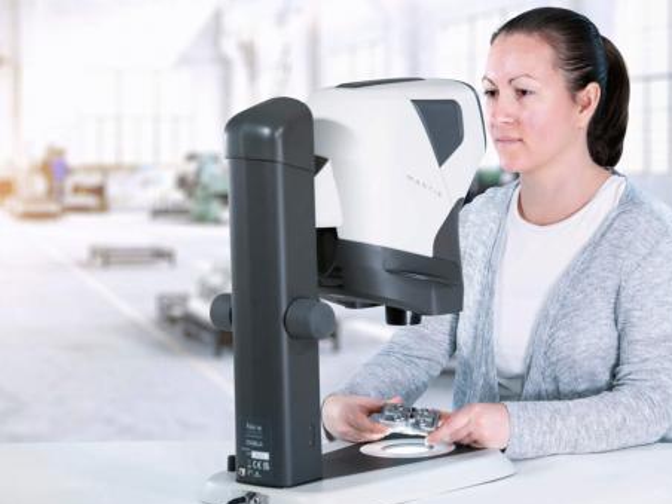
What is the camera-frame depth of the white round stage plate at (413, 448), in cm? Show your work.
Edge pixels: (359, 450), (455, 447)
Actual span across the line of sight ~ 13.6 cm
Span in pixels = sqrt((455 - 359)**2 + (450 - 447)**2) = 96 px
Focal length ~ 1190 px
Distance = focal length * actual span / span in pixels = 1190 * 13.6 / 96 = 168.6 cm
